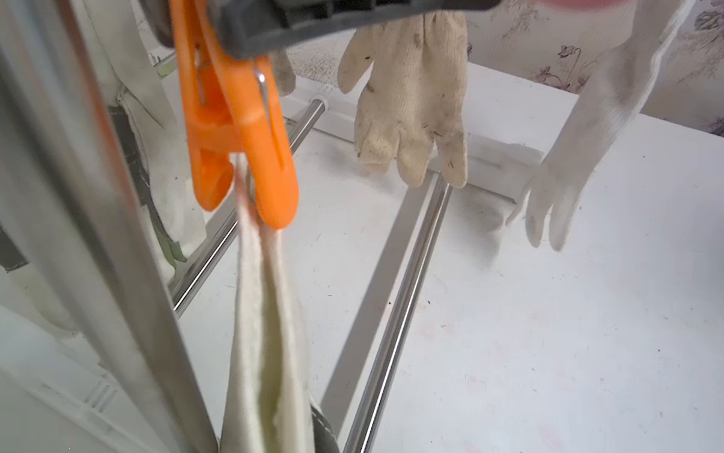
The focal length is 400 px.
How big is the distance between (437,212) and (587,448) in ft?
0.709

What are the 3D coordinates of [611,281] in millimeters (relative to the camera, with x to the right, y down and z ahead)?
(223, 48, 426)

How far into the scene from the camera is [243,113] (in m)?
0.080

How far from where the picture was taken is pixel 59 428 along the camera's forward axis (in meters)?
0.245

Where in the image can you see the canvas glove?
[267, 377]

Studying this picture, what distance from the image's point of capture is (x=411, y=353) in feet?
1.109

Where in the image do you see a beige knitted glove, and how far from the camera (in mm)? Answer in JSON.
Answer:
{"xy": [411, 89], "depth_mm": 337}

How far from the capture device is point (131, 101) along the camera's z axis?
0.661 ft

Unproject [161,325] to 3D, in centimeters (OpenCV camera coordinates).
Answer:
(-5.0, 2.3, 9.2)

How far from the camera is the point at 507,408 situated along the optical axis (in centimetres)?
32.7

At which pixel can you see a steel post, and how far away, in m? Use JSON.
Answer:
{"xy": [62, 126], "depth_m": 0.048}

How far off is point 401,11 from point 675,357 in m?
0.395

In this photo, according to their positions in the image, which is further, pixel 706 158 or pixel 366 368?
pixel 706 158

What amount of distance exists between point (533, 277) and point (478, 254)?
0.165 feet

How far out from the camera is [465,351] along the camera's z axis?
0.349 meters

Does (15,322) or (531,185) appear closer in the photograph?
(15,322)

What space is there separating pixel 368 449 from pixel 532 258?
238mm

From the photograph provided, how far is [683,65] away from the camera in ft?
2.122

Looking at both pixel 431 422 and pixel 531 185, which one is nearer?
pixel 431 422

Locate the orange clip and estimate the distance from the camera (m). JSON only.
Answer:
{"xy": [244, 126], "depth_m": 0.081}

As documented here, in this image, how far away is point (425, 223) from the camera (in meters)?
0.428
